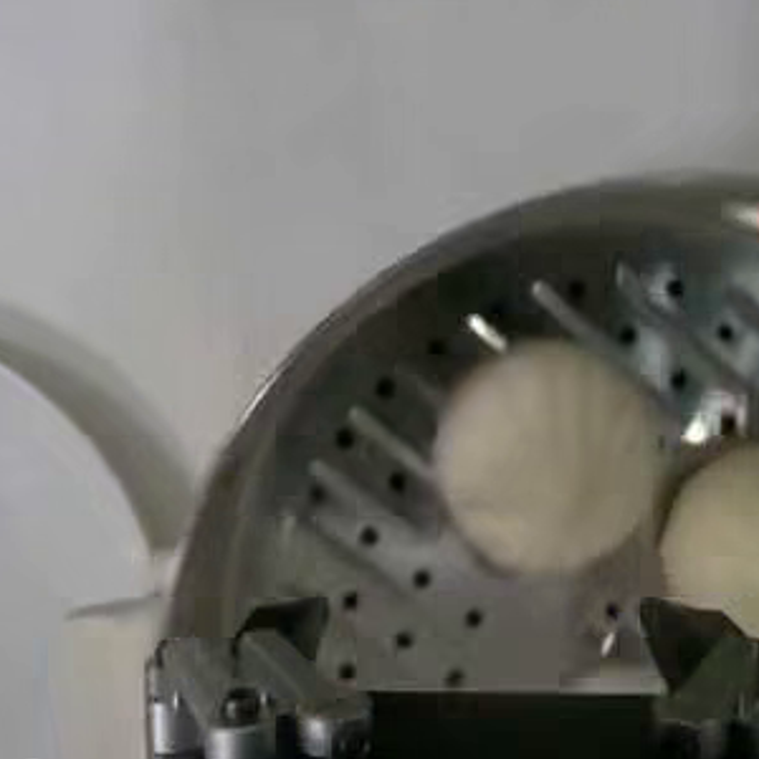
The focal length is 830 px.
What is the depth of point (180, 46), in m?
0.405
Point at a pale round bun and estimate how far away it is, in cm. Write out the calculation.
Location: (547, 459)
Edge pixels: (466, 537), (626, 378)
Span in the image = √((626 − 466)² + (537 − 378)²) = 226 px
Actual span ≈ 7.3 cm
Depth = focal length × actual span / span in the image = 830 × 7.3 / 226 = 26.8 cm
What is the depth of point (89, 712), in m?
0.250
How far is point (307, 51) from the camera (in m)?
0.409
